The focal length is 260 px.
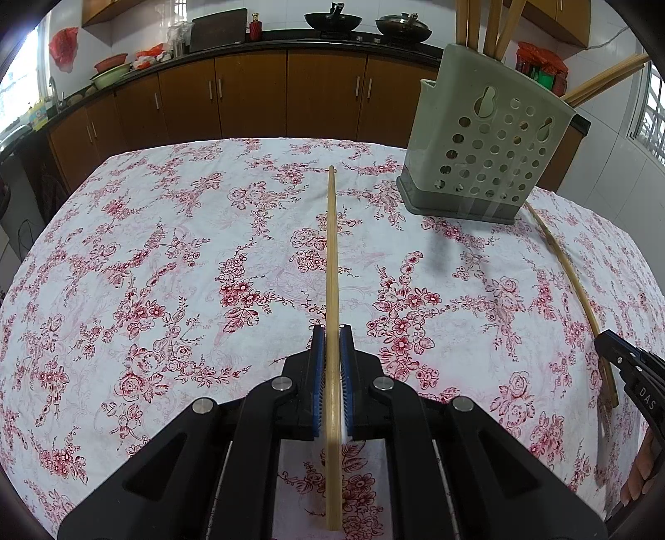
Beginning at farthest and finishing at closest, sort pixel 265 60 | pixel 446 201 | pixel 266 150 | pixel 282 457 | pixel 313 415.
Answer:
pixel 265 60 > pixel 266 150 > pixel 446 201 > pixel 282 457 > pixel 313 415

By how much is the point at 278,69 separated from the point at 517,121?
122.7cm

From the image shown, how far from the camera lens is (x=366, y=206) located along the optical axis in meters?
0.202

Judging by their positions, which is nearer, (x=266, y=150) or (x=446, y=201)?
(x=446, y=201)

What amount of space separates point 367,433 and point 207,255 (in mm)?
144

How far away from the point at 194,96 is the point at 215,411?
59.47 inches

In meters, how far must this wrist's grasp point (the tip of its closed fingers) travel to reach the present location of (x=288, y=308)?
0.028

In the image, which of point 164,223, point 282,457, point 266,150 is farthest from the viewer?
point 266,150

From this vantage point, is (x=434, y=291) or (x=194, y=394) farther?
(x=434, y=291)

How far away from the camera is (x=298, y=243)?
0.559 ft

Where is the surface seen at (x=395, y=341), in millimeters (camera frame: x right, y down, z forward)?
(34, 38, 130)

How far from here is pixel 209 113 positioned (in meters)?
1.081

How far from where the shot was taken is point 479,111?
127mm

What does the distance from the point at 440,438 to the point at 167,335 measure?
139mm

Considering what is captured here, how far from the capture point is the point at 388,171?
9.59 inches

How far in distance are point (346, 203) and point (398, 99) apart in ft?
3.899

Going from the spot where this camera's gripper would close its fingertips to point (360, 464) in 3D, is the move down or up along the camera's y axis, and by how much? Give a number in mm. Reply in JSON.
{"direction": "down", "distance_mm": 52}

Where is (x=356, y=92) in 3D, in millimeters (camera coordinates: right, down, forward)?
(121, -858, 1025)

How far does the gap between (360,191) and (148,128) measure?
1642 mm

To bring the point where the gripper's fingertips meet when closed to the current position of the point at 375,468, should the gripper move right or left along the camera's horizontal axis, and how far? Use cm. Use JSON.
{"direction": "right", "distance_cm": 2.0}

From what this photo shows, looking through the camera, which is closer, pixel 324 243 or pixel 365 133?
pixel 324 243

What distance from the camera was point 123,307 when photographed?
0.124 meters

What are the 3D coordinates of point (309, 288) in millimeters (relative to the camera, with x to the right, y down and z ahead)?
(-13, 11, 148)

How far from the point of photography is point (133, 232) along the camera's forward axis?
16.7 centimetres

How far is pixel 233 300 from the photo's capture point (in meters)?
0.138

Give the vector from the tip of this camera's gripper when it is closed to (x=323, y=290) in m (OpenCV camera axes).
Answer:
(-0.004, -0.023, 0.017)

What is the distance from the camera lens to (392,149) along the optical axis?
0.281 m
